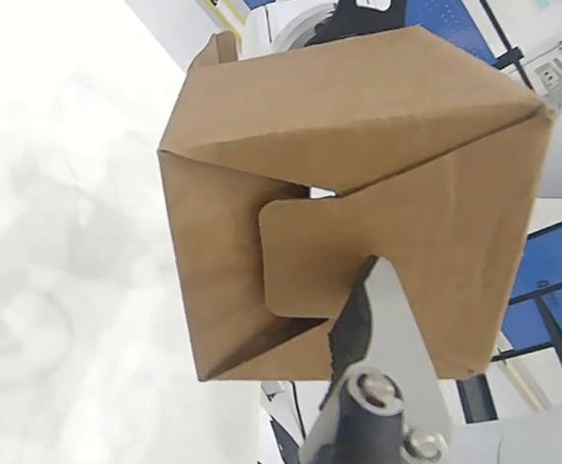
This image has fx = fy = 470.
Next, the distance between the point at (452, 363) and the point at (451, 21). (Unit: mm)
Looks like 3266 mm.
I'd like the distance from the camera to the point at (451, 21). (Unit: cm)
303.9 cm from the camera.
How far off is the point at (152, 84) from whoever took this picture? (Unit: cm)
The camera is 58.3 cm from the point at (152, 84).
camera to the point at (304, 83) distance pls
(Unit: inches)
Approximately 5.5 in.
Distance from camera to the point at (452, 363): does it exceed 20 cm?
No
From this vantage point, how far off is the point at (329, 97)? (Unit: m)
Roughly 0.129 m from the viewpoint.
